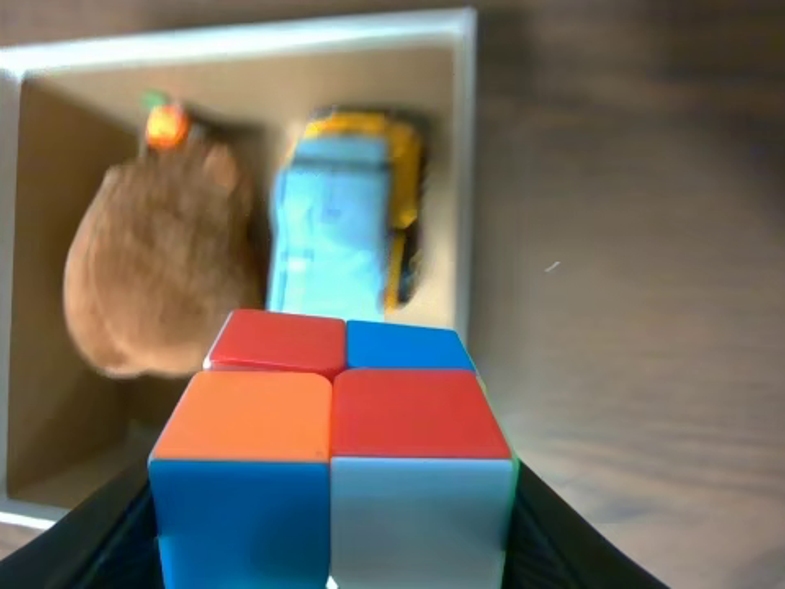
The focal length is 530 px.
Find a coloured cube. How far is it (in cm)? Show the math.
Position in the image: (239, 458)
Edge pixels: (151, 480), (327, 480)
Size in the image = 327 - 151 = 176 px
Actual size ≈ 2.4 cm
Depth = focal length · actual size / size in the image = 530 · 2.4 / 176 = 7.2 cm
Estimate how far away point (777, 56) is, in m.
0.234
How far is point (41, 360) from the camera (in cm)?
23.2
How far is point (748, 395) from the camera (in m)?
0.237
